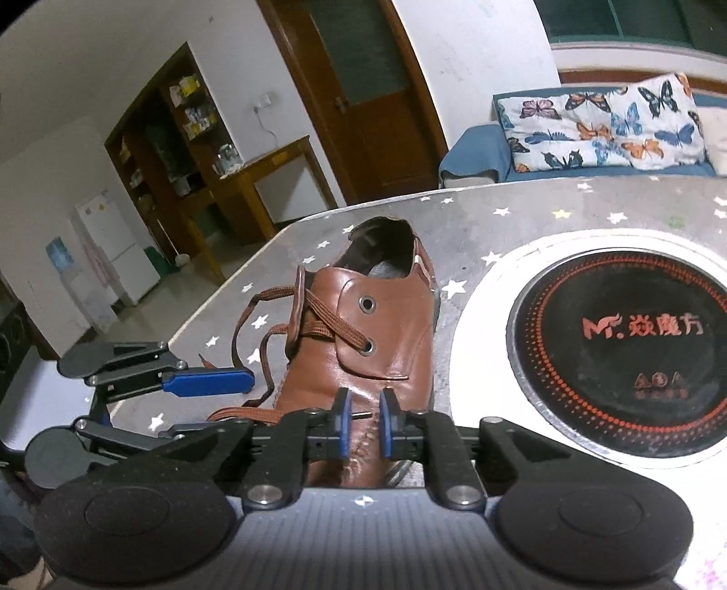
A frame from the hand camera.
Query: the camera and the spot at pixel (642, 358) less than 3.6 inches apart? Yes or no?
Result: No
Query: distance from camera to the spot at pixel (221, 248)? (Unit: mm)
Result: 3532 millimetres
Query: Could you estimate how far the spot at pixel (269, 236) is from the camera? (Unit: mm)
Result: 1956 millimetres
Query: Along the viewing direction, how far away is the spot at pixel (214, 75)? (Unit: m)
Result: 2.043 metres
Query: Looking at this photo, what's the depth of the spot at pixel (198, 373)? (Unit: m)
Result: 0.191 metres
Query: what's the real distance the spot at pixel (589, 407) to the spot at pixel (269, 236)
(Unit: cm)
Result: 199.2 centimetres
